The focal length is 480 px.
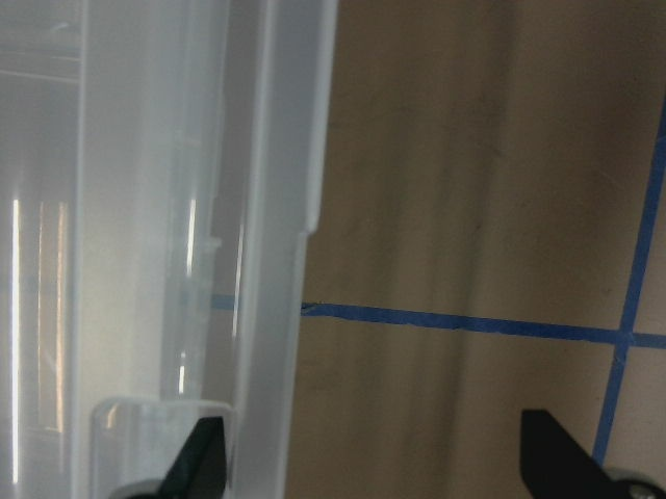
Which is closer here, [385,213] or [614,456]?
[385,213]

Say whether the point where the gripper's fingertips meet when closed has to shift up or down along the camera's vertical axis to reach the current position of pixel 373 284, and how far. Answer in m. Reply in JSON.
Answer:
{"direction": "up", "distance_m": 0.035}

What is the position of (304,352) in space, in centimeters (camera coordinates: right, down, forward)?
(-2.1, 6.9, 32.3)

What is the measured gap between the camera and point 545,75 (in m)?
0.30

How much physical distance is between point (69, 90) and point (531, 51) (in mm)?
279

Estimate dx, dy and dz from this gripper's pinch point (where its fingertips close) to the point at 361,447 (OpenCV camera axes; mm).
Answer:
(7, 80, 176)

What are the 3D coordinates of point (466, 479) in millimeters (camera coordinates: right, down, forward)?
(94, 165, 345)

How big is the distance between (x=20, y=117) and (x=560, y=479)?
1.047 feet

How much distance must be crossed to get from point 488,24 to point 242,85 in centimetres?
15.5

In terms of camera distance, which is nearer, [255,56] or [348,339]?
[255,56]

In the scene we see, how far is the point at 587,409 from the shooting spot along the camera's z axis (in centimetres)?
34.1

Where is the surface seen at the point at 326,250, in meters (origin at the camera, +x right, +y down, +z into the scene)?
(-0.006, 0.000, 0.313)

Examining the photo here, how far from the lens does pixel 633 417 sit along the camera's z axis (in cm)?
34.4

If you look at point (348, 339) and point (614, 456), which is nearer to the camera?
point (348, 339)

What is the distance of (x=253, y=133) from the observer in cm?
29.6

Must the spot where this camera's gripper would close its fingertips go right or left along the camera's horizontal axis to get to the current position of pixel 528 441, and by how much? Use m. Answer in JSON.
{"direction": "right", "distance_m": 0.044}

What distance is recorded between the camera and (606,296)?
1.077ft

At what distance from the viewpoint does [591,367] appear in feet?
1.10

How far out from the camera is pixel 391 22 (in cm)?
29.3

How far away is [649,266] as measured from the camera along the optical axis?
0.33 metres

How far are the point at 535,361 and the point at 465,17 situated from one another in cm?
23.0

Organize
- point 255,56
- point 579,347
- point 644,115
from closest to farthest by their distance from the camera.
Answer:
point 255,56 → point 644,115 → point 579,347

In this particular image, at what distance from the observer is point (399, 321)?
32.4 cm

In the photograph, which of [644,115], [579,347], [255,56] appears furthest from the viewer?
[579,347]

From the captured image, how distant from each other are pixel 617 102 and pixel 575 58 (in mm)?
39

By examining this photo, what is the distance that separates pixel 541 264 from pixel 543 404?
0.10 metres

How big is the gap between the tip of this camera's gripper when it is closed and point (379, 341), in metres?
0.17
